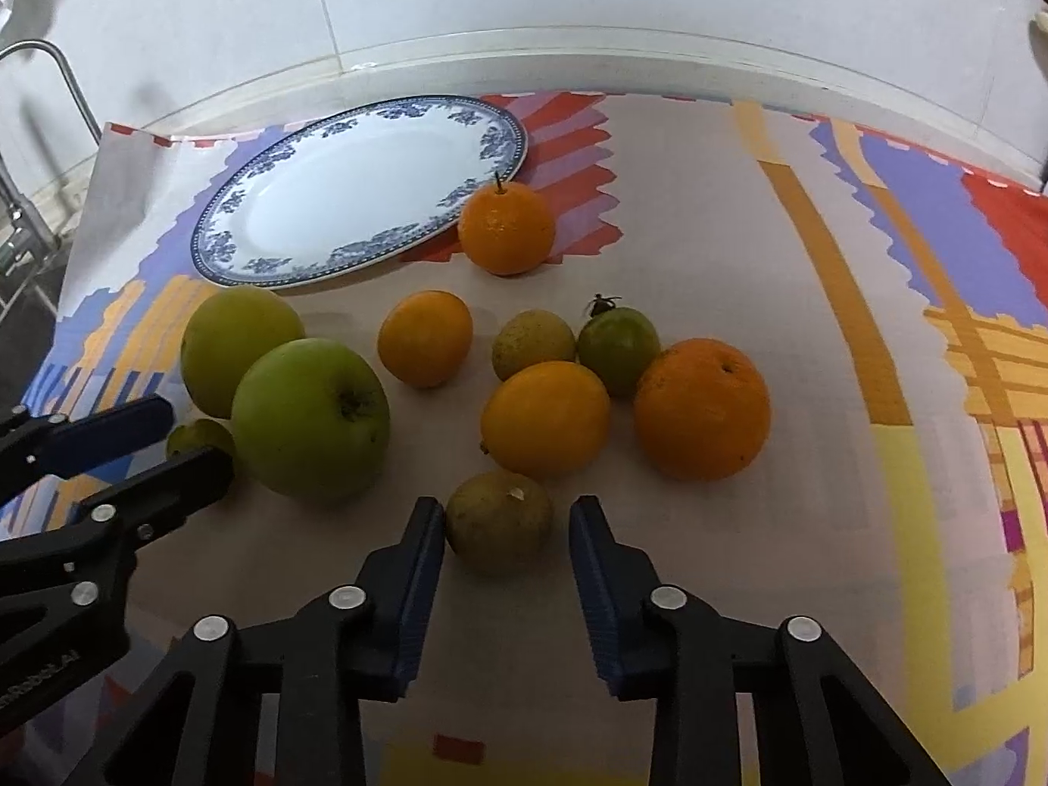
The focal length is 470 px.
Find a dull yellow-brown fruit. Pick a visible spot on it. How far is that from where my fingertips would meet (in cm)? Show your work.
Where the fingertips would meet: pixel (510, 512), depth ≈ 12.9 cm
Dull yellow-brown fruit: pixel (498, 520), depth ≈ 11.2 cm
Forward = object depth − fingertip depth = 11.2 − 12.9 = -1.7 cm
Right of the fingertips ≈ -0.3 cm
Down from the fingertips ≈ -0.3 cm
Distance = √(forward² + right² + down²) = √((-1.7)² + (-0.3)² + (-0.3)²) = 1.8 cm
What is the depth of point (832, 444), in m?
0.135
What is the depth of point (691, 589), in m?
0.116
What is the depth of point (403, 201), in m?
0.236
